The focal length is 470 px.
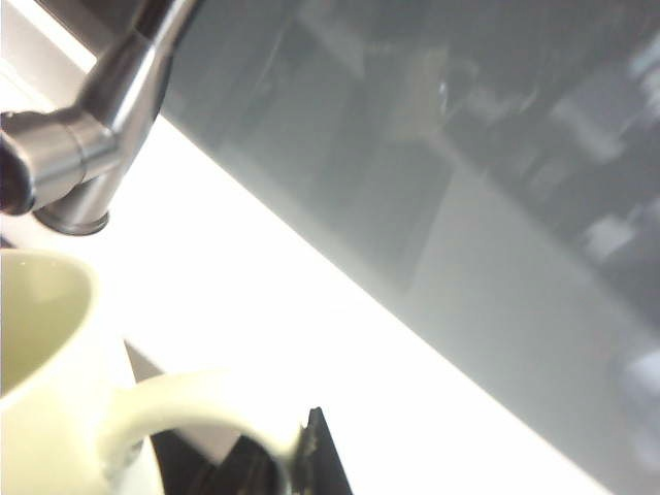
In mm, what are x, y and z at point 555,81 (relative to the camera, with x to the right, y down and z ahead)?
(118, -88, 254)

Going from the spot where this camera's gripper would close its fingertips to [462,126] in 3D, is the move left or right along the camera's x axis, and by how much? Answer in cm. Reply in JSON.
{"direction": "right", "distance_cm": 8.4}

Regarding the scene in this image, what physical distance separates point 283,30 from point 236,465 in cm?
26.5

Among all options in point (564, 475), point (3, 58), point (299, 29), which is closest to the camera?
point (299, 29)

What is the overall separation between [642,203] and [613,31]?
0.098 metres

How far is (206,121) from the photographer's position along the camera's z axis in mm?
330

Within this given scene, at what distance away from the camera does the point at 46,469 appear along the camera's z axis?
72 millimetres

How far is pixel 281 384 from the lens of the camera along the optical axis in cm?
33.0

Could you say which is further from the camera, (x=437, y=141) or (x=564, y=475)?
(x=564, y=475)

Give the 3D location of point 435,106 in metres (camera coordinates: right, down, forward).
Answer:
(0.059, -0.083, 0.279)

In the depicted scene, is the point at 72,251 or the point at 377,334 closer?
the point at 72,251

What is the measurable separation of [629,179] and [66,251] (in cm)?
33.8

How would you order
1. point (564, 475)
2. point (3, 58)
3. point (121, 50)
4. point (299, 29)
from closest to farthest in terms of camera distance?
point (121, 50) → point (299, 29) → point (3, 58) → point (564, 475)

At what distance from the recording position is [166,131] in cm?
34.0

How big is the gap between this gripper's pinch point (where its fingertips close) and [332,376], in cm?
27.6

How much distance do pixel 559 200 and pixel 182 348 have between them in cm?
25.2

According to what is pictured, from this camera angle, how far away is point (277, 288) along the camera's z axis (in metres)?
0.355

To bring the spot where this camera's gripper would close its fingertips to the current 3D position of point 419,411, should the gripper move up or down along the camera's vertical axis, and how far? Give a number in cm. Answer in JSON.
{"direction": "down", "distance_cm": 9.3}

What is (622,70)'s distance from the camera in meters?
0.242

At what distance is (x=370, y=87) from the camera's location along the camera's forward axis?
0.934 feet

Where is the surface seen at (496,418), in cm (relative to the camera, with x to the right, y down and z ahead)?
(12.5, 13.4, 36.7)

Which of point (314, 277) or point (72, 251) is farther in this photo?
point (314, 277)

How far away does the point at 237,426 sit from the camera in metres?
0.084

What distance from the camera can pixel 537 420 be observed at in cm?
37.0

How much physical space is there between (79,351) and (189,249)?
0.924 feet

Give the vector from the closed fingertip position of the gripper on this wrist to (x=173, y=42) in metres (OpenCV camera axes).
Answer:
(-0.073, -0.140, 0.142)

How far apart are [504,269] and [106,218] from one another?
273mm
